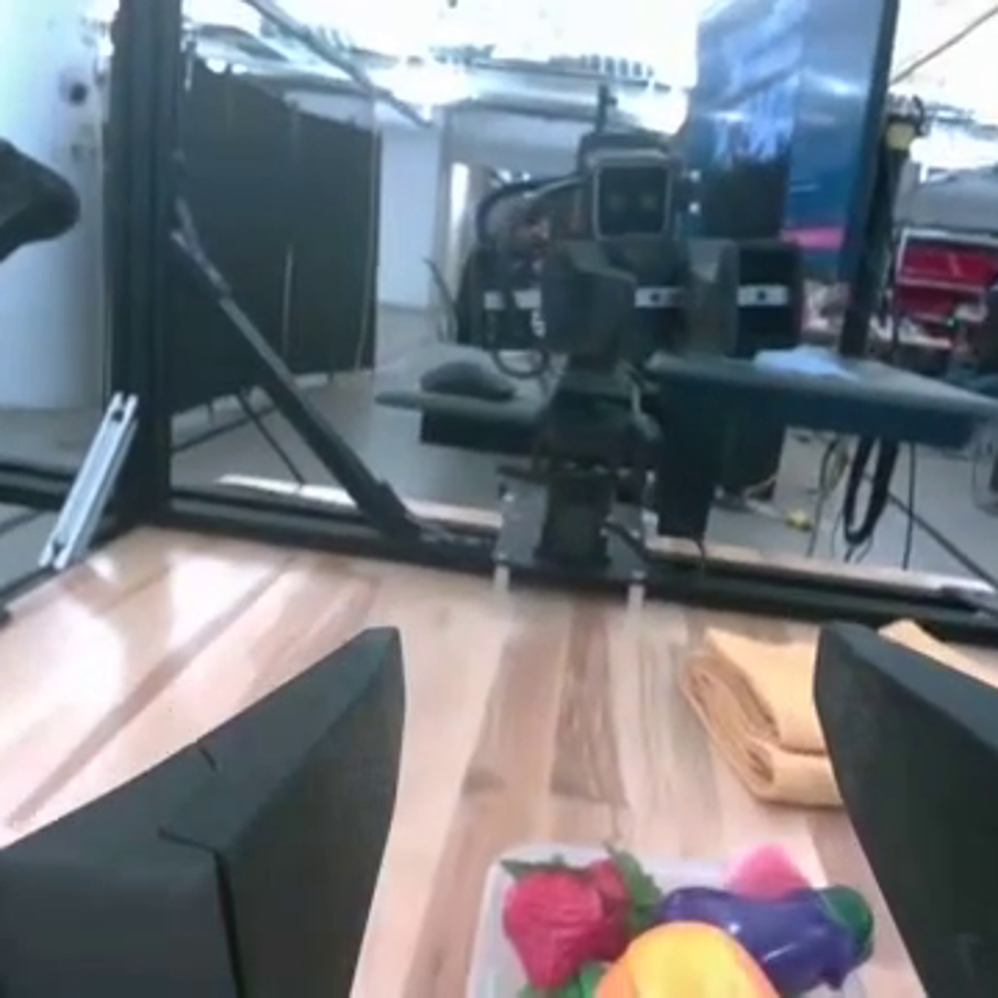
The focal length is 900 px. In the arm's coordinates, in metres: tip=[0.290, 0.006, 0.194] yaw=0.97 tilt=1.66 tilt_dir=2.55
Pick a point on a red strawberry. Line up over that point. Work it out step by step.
Red strawberry: at (558, 927)
Going straight down, the gripper lands: below the picture
Error right in the picture ≈ 0.027 m
Error up in the picture ≈ 0.131 m
Picture right, in the arm's axes = (cos(yaw), sin(yaw)) = (cos(0.97), sin(0.97)) = (0.565, 0.825)
Picture up, in the arm's axes = (-sin(yaw), cos(yaw)) = (-0.825, 0.565)
Move = error right × picture right + error up × picture up = 0.027 × (0.565, 0.825) + 0.131 × (-0.825, 0.565) = (-0.093, 0.096) m
New position = tip + move = (0.290, 0.006) + (-0.093, 0.096) = (0.197, 0.102) m
Length of the move = √((-0.093)² + 0.096²) = 0.134 m
Lined up before moving (within 0.02 m)? 0.134 ≥ 0.02, so no
